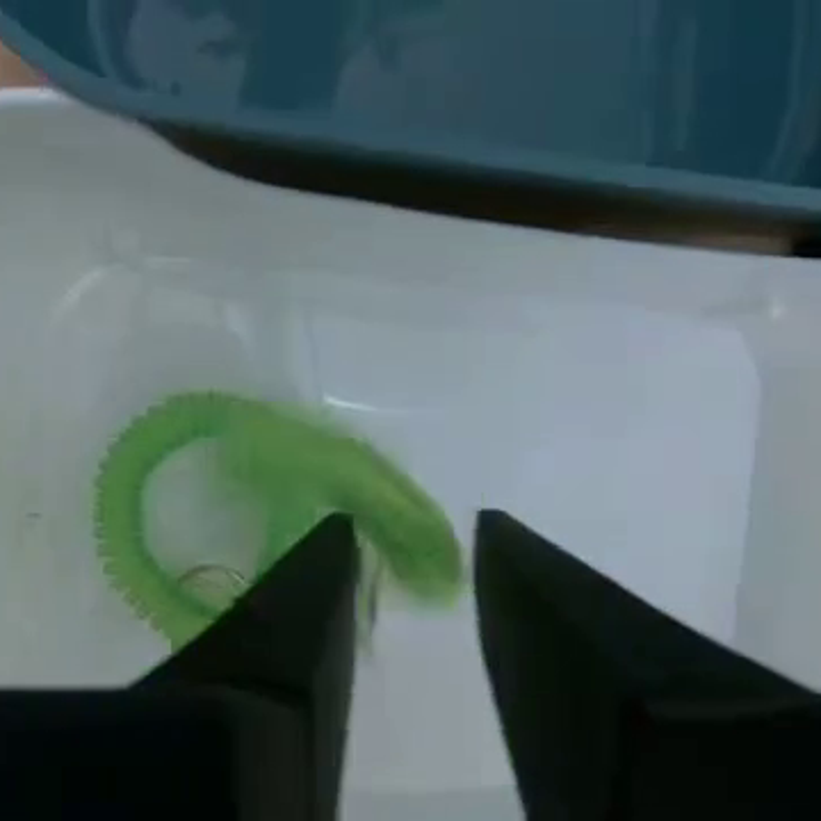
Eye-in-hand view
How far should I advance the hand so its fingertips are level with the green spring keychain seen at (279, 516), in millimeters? 46
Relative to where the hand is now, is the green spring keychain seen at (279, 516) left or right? left
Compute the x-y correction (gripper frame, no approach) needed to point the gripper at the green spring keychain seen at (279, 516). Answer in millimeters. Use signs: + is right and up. -23, -21
